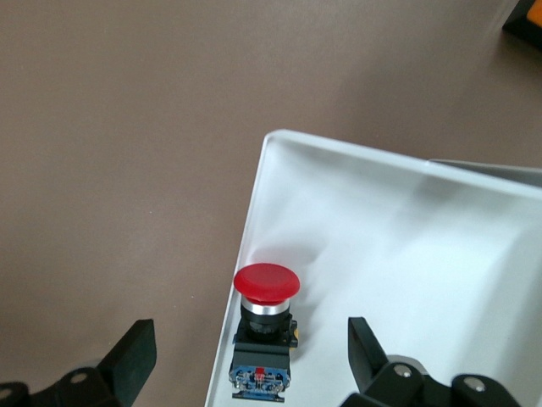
By how much should the gripper move forward to bring its tips level with the drawer at 423,254? -> 4.4 cm.
How much approach distance remains between the fingertips and the red-capped button at 264,322? -> 2.4 cm.
To aim at the drawer at 423,254, where should the TCP go, across and up or down? -> Right 10.6 cm / up 2.3 cm.
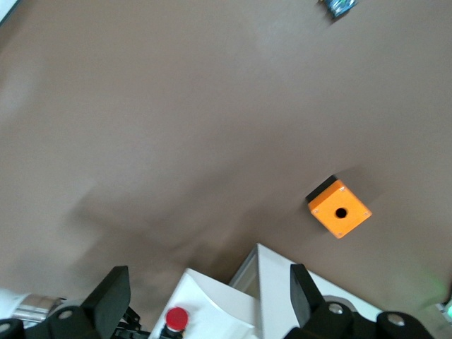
By how much should the gripper move forward to bring its tips level with the button at 175,318? -> 25.1 cm.
To aim at the button at 175,318, where should the TCP go, across and up or down? -> Left 7.1 cm / down 20.8 cm.
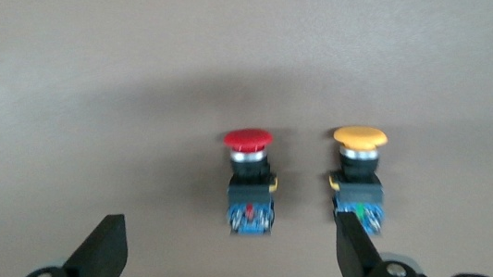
By how much should the gripper move forward to bring its tips level with the red button at 250,179? -> 10.8 cm.
